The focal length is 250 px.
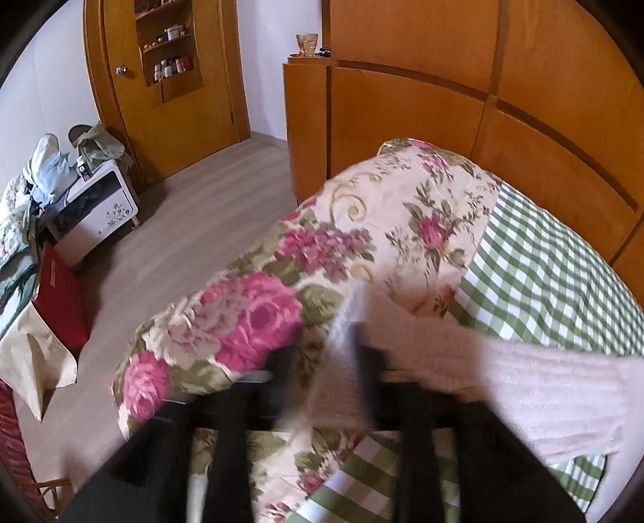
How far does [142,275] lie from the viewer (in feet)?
3.117

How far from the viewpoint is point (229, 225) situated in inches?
44.14

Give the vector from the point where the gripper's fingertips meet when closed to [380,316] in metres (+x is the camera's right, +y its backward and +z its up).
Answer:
(0.035, -0.008, 0.007)

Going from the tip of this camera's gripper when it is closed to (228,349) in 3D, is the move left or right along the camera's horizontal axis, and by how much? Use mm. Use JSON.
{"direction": "left", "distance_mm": 49}

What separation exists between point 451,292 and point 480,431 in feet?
0.499

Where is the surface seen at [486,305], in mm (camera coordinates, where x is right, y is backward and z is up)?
(141, -176, -31)

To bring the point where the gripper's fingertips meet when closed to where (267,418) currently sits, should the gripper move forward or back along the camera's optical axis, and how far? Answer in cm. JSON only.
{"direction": "back", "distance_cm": 6.3}

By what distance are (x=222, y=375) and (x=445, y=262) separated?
0.193 m

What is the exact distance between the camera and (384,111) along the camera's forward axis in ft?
1.520

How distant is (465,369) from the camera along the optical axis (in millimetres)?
127

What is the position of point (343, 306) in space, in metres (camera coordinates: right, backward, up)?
(0.013, -0.137, -0.021)

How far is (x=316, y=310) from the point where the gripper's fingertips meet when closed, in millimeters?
13

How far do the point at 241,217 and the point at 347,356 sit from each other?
1.146 metres

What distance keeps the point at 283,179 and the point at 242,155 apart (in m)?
0.504

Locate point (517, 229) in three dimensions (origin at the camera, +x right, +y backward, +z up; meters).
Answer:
(0.248, -0.238, 0.050)

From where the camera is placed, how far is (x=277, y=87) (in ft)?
4.175

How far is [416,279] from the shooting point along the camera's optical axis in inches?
6.91

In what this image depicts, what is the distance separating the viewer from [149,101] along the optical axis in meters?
1.034

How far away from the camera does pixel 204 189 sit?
4.356ft

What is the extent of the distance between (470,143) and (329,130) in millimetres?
379

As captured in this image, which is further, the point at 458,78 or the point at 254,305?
the point at 458,78

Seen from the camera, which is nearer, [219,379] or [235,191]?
[219,379]

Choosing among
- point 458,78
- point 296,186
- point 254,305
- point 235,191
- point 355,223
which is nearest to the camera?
point 254,305

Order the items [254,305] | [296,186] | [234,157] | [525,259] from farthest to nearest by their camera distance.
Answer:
[234,157] > [296,186] > [525,259] > [254,305]

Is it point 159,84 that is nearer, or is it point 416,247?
point 416,247

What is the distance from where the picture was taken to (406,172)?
23.7 cm

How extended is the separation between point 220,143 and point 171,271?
1194 mm
